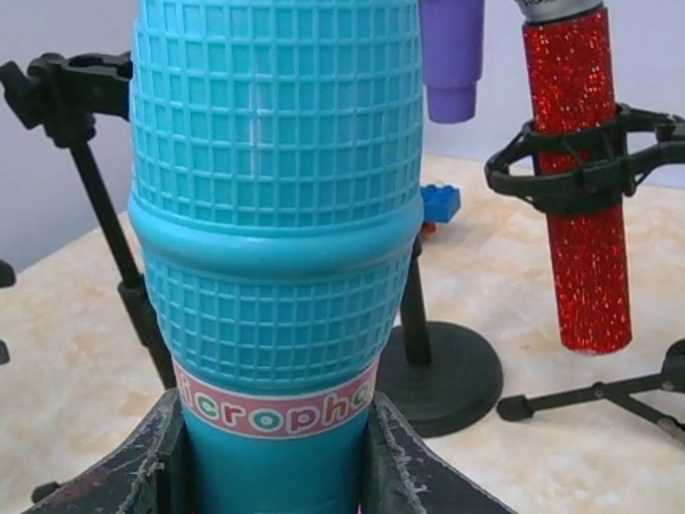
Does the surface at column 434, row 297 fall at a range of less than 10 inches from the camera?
no
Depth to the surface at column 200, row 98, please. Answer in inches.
3.4
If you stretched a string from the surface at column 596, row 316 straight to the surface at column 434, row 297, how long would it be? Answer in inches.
8.1
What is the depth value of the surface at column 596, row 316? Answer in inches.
15.2
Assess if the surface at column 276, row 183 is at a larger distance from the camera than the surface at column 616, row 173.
no
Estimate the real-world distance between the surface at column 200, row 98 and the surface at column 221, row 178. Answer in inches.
0.4
